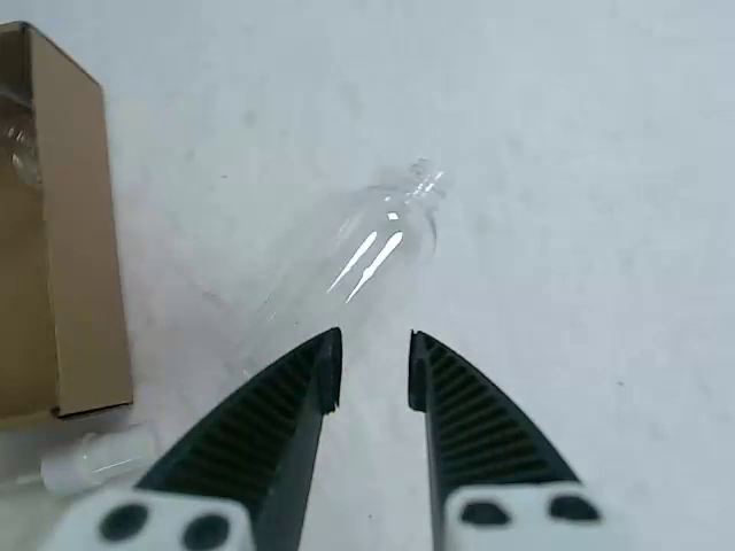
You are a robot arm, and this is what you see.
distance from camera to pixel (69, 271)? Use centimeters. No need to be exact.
Close to 21 centimeters.
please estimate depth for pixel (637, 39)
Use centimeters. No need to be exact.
Depth: 24 centimeters.
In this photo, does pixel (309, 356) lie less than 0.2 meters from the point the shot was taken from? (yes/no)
yes
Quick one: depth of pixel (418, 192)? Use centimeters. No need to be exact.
It's roughly 24 centimeters from the lens.
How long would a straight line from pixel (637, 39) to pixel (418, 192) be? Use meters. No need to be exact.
About 0.13 meters apart.
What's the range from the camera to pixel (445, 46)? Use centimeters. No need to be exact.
25 centimeters, roughly.
